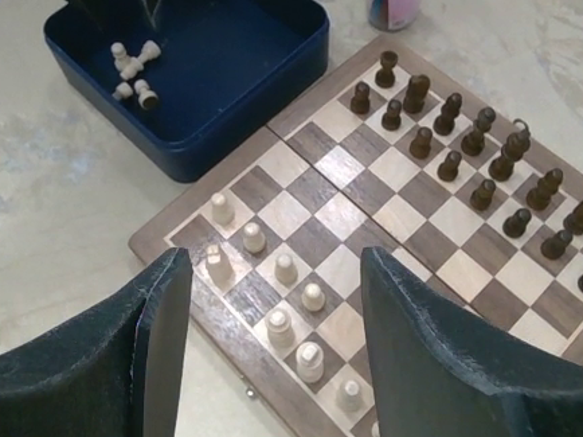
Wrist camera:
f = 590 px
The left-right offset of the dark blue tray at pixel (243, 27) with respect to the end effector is 3.4 cm left.
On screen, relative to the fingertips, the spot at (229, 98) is higher.
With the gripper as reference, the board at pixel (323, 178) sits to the right.
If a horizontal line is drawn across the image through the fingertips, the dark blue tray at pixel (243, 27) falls above it.
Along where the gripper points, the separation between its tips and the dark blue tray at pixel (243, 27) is 39.0 cm.
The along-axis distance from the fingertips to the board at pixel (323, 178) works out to 21.1 cm.
